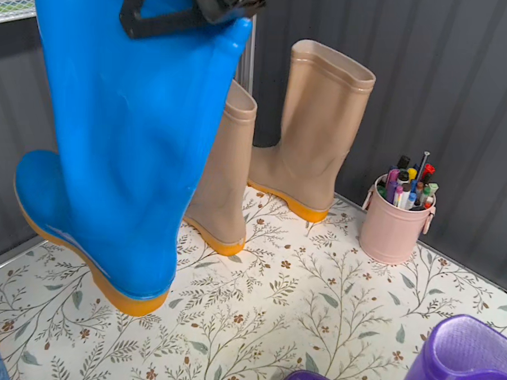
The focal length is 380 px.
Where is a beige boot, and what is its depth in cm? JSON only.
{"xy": [293, 169], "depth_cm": 69.1}
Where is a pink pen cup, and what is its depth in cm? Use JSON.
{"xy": [391, 230], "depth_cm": 61.0}
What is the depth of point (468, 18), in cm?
54.3
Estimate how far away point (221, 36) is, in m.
0.23
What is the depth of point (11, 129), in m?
0.56
